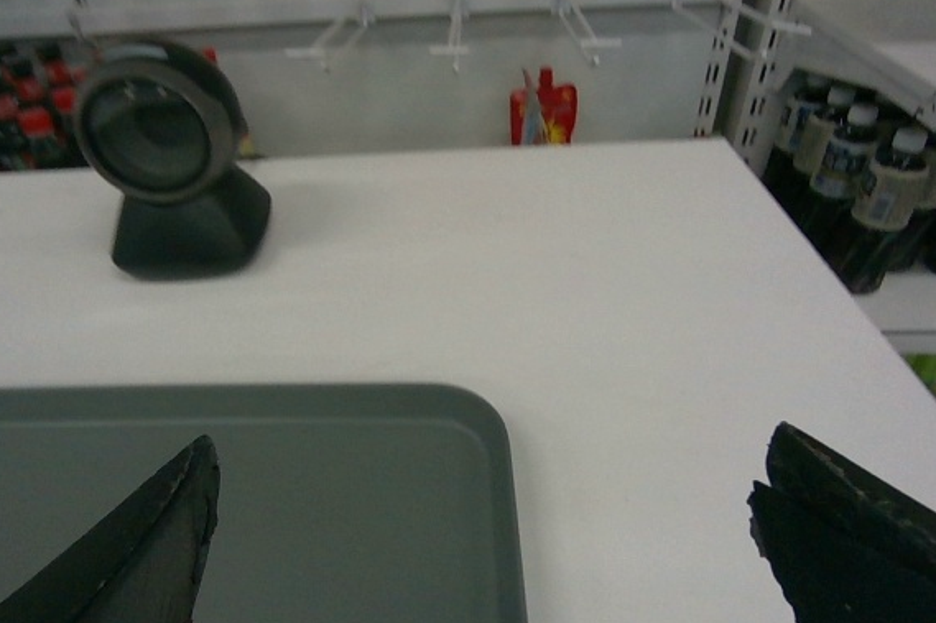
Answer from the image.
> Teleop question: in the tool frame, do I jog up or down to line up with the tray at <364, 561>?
Down
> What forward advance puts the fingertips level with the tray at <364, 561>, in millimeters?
Roughly 96 mm
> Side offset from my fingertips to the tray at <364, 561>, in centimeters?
3.4 cm left
